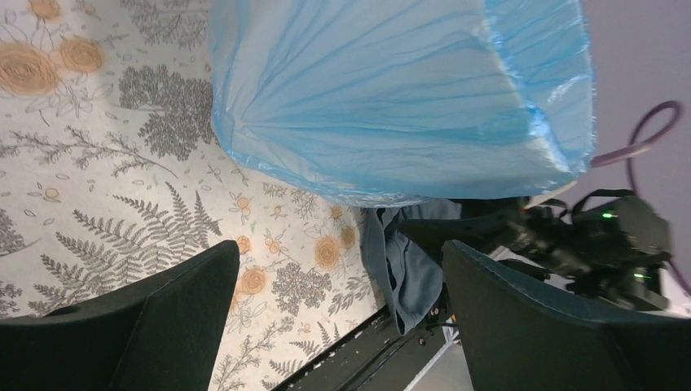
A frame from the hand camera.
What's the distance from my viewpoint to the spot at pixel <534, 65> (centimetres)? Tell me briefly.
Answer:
Approximately 28.1cm.
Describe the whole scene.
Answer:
A gripper's two dark fingers reach over a pale surface printed with ferns and flowers, where a light blue plastic item lies. On the right, a grey cloth hangs near some black equipment and cables, which are partly blurred.
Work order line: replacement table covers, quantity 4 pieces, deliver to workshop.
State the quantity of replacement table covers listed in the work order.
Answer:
The work order lists 4 pieces.
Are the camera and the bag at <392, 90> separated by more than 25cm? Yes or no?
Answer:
no
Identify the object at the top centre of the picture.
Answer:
It is a translucent light blue plastic bag or sheet.
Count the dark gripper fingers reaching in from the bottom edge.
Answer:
Two gripper fingers.
